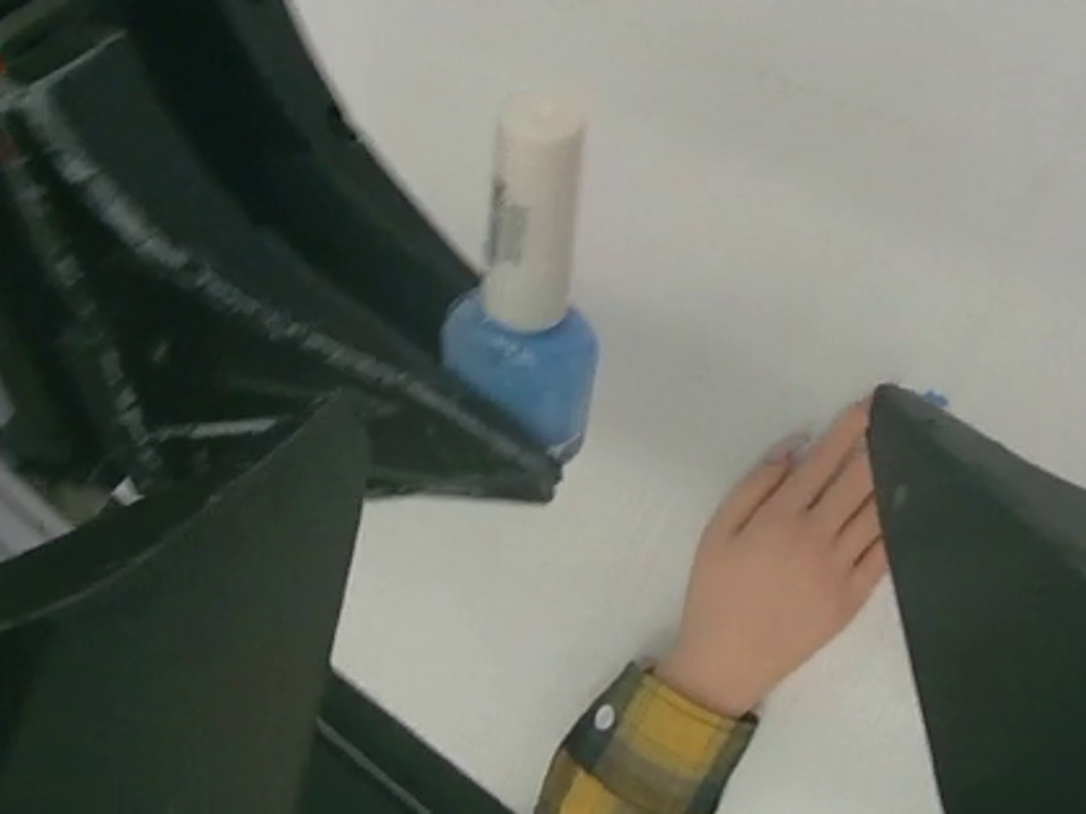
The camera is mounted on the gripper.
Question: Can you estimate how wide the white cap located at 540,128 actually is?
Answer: 1.4 centimeters

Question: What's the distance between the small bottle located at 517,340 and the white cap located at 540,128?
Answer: 4.7 centimeters

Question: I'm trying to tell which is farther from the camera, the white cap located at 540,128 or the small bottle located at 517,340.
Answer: The small bottle

